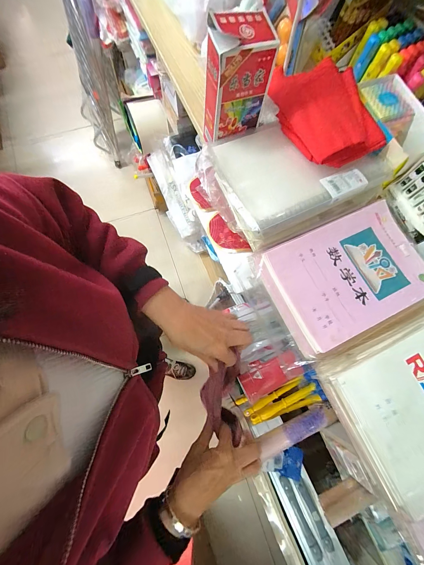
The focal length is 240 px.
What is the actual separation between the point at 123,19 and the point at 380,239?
1.245 meters

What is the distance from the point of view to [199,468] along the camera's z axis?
326mm

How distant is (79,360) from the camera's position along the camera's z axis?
0.665ft

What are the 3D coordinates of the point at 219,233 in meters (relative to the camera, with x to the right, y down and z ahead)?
(0.019, -0.129, 0.632)

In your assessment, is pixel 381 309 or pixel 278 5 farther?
pixel 278 5

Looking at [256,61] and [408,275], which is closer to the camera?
[256,61]

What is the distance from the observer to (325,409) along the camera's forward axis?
602mm

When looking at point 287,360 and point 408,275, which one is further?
point 287,360

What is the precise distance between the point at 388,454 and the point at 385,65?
0.691 m

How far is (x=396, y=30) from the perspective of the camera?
49.8cm

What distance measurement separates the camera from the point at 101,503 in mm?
199

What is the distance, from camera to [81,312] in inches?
8.23

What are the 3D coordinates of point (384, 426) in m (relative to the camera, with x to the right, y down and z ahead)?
(0.226, 0.189, 0.317)

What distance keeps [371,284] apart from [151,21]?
2.822 feet

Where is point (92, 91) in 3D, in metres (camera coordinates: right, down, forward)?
(-0.612, -0.975, 1.237)

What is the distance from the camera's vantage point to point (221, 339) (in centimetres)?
34.7

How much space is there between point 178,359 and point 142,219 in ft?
3.104

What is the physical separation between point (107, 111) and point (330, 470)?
1976 mm

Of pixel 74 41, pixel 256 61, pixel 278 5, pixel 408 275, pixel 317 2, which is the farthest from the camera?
pixel 74 41

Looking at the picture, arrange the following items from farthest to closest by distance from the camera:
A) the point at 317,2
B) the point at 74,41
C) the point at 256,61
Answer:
the point at 74,41, the point at 317,2, the point at 256,61

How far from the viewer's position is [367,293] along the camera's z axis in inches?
16.17

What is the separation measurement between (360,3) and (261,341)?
770 mm

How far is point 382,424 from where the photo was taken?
31.8cm
